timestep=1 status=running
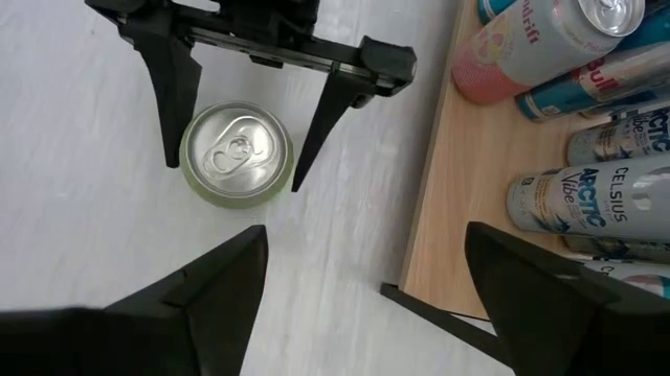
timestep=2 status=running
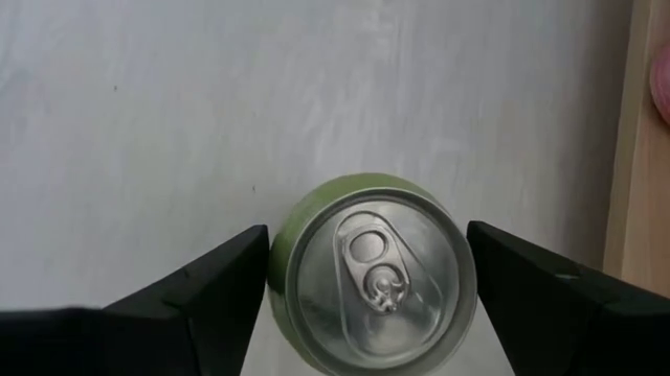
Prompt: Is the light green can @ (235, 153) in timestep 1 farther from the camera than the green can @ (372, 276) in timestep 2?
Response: yes

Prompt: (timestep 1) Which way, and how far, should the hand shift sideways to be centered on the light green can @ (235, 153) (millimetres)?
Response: 67 mm to the left

